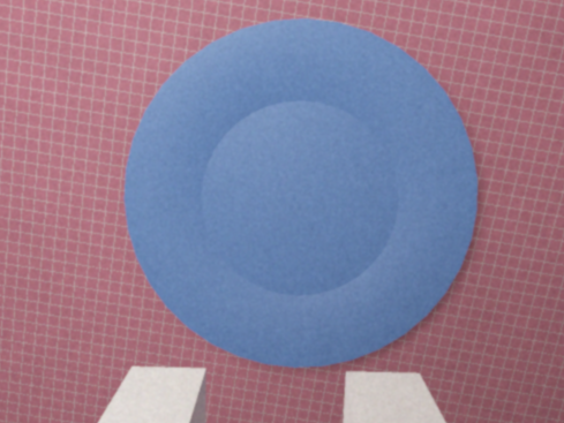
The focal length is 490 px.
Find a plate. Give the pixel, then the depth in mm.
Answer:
(300,193), 360 mm

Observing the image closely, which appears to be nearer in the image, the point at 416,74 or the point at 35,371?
the point at 416,74

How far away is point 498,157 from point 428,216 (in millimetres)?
67

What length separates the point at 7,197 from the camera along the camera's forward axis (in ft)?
1.211

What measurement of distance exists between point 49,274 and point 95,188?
0.078 m

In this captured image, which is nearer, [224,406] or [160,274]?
[160,274]

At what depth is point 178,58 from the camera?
1.143 feet

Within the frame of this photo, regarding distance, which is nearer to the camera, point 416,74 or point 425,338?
point 416,74

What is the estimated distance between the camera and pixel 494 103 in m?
0.349

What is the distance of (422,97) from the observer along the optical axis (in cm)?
33.7

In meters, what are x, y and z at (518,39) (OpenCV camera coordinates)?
(0.164, -0.119, 0.341)

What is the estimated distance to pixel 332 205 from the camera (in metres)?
0.361

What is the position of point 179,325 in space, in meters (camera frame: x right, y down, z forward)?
(-0.080, 0.089, 0.385)

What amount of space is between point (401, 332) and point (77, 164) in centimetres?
27.0

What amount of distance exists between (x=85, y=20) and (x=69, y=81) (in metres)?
0.044

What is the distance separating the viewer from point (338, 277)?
14.59 inches

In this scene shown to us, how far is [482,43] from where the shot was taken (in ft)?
1.122

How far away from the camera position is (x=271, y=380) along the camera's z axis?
39.2 centimetres
